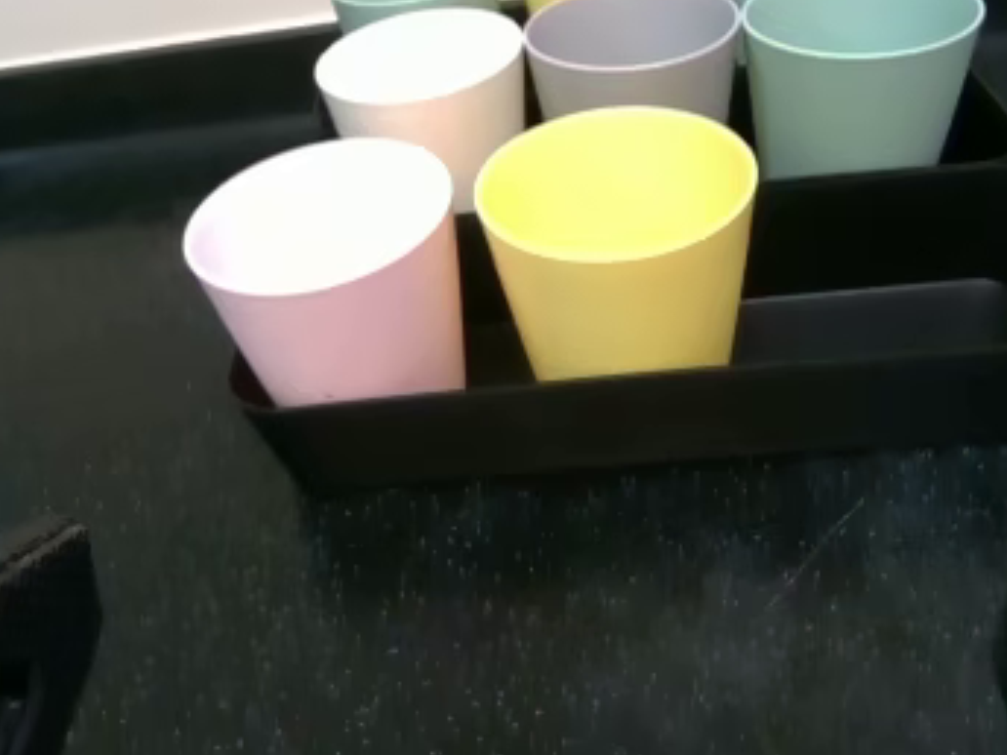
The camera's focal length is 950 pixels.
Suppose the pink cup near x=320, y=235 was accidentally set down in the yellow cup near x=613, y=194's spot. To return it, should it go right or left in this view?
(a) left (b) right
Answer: a
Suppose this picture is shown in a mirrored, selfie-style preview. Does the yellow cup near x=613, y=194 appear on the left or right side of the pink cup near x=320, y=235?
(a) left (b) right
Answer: a
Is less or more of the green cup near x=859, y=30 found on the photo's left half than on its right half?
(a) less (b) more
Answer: a
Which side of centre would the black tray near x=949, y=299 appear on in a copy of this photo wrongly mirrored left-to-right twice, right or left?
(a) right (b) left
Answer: a
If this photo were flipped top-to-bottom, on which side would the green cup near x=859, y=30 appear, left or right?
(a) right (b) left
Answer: a
